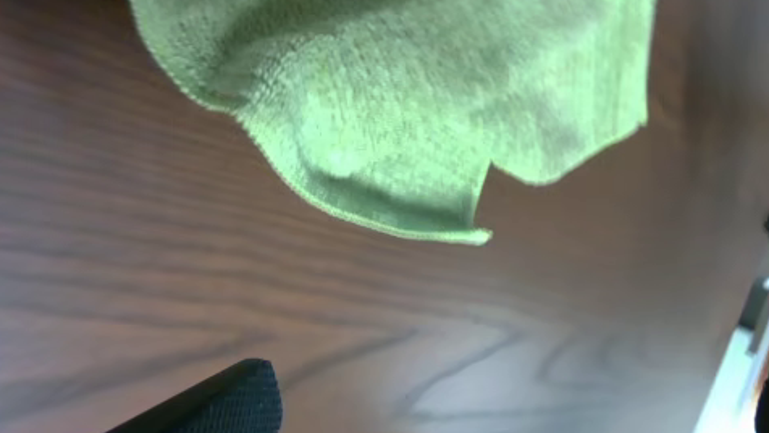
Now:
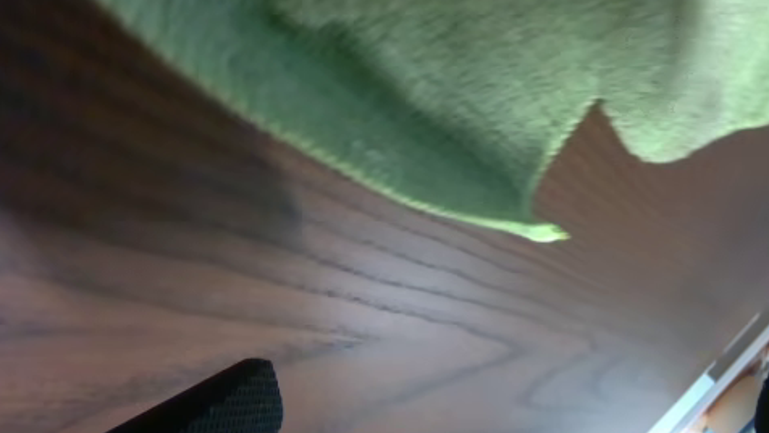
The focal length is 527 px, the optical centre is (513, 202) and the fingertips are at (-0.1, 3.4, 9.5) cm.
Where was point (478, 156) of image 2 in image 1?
[429, 212]
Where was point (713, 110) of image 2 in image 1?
[573, 140]
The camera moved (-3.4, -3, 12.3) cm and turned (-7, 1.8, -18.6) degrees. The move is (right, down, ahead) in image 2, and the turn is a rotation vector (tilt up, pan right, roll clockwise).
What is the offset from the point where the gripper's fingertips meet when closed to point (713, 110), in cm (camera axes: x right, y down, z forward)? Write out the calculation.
In image 1: (573, 140)
Lens distortion: small
With the camera's turn undone = (573, 140) rotated by (7, -1.8, 18.6) degrees = (585, 95)
Shift in x = 585 − 713 = -128 px
Pixels from centre = 585 − 513 = 72 px
Depth = (focal length × move right − pixels from centre × move ahead) / shift = (527 × (-3.4) − 72 × 12.3) / (-128) = (-1791.8 − 885.6) / (-128) = -2677.4 / (-128) = 20.9 cm
Right of the camera = (x − centre x) × depth / focal length = (713 − 513) × 20.9 / 527 = 7.9 cm
Down from the camera = (y − centre y) × depth / focal length = (110 − 202) × 20.9 / 527 = -3.6 cm
Offset = (right, down, depth) − fingertips = (7.9, -3.6, 20.9) − (-0.1, 3.4, 9.5) = (8.0, -7.0, 11.4) cm
Between the fingers? no
